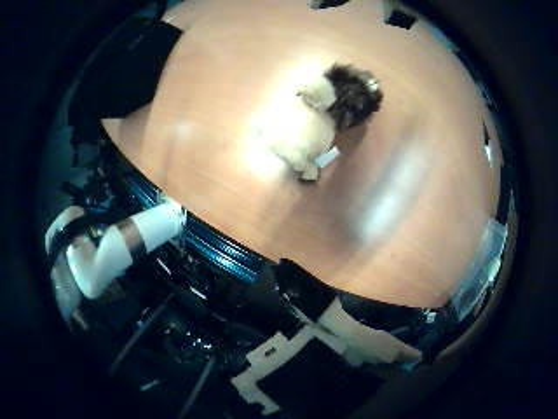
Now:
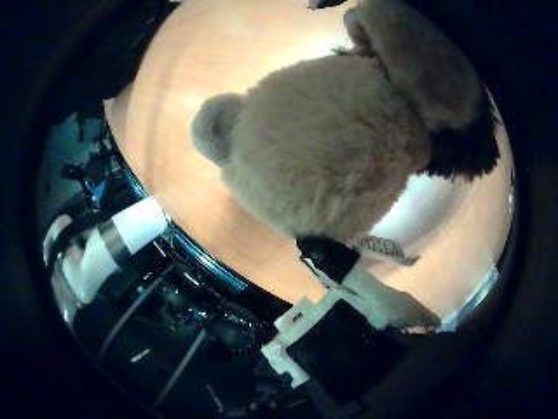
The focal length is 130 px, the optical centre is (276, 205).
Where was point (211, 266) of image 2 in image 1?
[223, 261]
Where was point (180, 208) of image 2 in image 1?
[203, 198]
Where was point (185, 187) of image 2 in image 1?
[211, 178]
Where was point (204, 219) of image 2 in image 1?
[226, 200]
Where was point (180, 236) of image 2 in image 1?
[193, 237]
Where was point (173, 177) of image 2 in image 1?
[200, 172]
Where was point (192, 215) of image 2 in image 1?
[215, 200]
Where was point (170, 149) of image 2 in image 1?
[199, 152]
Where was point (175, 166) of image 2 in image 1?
[203, 164]
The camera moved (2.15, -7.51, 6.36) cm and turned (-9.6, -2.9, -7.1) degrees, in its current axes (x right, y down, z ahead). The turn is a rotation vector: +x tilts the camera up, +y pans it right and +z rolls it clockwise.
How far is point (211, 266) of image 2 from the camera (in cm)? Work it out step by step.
Same point in image 1: (223, 261)
Lens distortion: too large to triangulate
Depth ≈ 29.3 cm
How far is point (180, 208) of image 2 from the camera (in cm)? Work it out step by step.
Same point in image 1: (203, 198)
Lens distortion: too large to triangulate
Depth ≈ 17.0 cm
